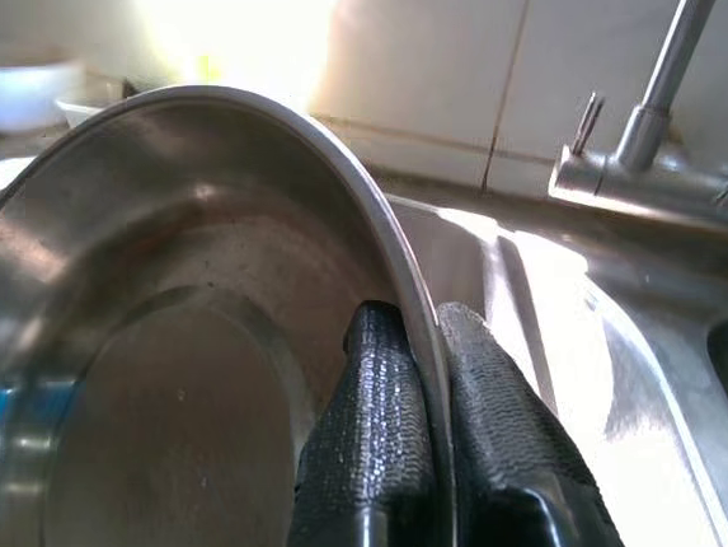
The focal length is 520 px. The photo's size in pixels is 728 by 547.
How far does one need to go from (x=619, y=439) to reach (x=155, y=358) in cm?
22.5

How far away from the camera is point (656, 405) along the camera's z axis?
0.25 m

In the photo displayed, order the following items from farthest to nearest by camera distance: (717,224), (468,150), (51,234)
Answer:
(468,150)
(717,224)
(51,234)

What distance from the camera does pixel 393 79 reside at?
1.404ft

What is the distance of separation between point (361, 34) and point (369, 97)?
4.9 cm

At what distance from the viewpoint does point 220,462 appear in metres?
0.14

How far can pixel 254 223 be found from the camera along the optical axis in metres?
0.15

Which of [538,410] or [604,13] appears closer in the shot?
[538,410]

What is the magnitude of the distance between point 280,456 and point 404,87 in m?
0.36

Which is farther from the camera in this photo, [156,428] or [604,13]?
[604,13]

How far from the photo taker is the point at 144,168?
0.509 feet

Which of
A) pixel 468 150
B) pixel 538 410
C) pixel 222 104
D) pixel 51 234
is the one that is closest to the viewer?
pixel 538 410

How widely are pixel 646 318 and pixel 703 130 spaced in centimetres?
17.5

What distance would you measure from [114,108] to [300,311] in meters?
0.07

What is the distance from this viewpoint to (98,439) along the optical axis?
0.539 feet

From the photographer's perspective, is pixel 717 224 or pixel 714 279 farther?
pixel 714 279

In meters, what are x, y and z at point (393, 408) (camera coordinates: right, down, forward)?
(0.004, 0.017, 0.065)

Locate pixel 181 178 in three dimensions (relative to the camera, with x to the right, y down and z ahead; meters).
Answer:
(-0.055, -0.028, 0.155)

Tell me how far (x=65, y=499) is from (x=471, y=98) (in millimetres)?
378

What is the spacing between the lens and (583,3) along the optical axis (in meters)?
0.36

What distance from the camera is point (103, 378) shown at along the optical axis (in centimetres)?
17.2

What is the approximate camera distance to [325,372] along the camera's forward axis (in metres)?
0.13

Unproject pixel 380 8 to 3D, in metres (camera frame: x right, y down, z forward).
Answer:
(0.013, -0.209, 0.405)
